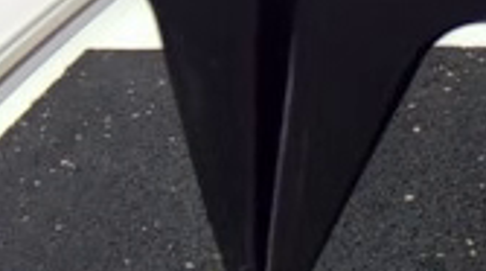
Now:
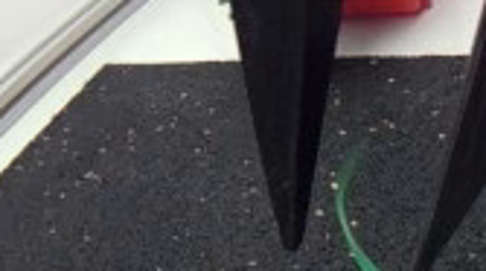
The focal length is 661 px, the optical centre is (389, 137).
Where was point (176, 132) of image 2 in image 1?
[152, 120]
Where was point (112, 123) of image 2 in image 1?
[89, 110]
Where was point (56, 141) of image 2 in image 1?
[35, 127]
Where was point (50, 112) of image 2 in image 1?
[31, 96]
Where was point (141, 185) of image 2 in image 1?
[114, 173]
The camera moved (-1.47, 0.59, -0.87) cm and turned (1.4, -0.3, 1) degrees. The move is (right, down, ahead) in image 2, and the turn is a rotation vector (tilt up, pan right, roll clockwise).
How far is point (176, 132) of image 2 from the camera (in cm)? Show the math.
Match in image 1: (152, 120)
Lens distortion: too large to triangulate
Estimated depth ≈ 51.9 cm
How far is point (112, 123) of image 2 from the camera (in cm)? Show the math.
Match in image 1: (89, 110)
Lens distortion: too large to triangulate
Estimated depth ≈ 55.5 cm
